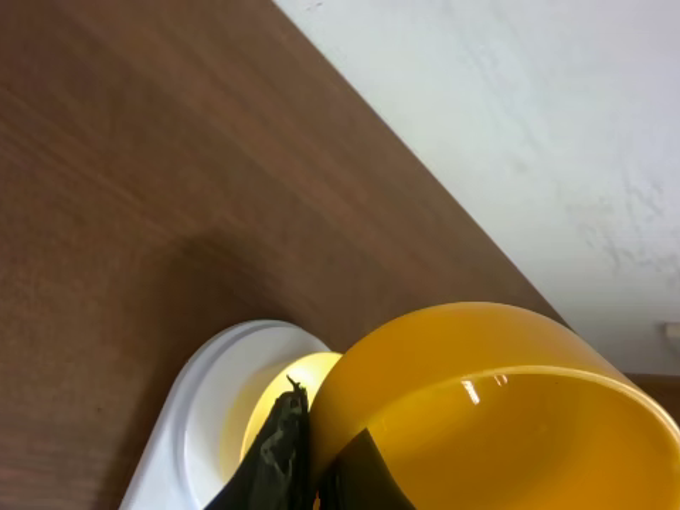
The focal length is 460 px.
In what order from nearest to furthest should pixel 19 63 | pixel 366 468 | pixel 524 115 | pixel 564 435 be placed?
1. pixel 366 468
2. pixel 564 435
3. pixel 19 63
4. pixel 524 115

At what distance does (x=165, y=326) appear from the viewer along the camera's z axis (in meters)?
0.309

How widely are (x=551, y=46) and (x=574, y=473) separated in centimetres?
37.4

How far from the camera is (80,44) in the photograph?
29.1cm

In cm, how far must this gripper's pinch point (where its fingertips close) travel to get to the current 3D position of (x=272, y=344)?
23.5

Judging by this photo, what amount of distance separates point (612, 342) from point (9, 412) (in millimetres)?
884

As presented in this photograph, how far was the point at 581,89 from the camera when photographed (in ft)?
1.337

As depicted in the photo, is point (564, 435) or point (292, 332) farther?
point (292, 332)

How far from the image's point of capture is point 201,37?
357 millimetres

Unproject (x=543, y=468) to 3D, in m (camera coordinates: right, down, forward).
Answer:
(0.045, 0.048, 0.103)

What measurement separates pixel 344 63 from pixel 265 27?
8.7cm

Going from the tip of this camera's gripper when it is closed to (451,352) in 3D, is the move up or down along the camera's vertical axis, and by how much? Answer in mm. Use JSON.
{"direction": "up", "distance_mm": 17}

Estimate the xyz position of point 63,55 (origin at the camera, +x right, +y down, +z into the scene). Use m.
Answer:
(-0.175, -0.126, 0.283)

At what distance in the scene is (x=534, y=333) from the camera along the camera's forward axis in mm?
83

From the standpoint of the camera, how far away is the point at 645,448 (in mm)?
96

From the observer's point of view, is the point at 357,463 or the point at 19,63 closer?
the point at 357,463

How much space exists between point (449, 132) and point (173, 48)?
11.39 inches

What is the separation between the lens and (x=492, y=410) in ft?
0.341

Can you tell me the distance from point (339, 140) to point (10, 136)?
0.908 ft

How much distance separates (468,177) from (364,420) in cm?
51.3

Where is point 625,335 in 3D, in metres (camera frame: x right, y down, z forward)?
(0.482, 0.136, 0.787)

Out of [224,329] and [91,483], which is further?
[224,329]

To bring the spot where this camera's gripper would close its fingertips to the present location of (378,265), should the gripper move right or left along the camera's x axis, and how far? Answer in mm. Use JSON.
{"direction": "right", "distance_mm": 44}

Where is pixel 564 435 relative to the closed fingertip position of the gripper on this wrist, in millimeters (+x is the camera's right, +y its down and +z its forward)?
(53, 5, 5)

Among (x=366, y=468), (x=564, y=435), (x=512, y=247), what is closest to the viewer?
(x=366, y=468)

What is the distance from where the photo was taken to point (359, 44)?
0.430 m

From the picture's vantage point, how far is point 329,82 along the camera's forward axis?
454 mm
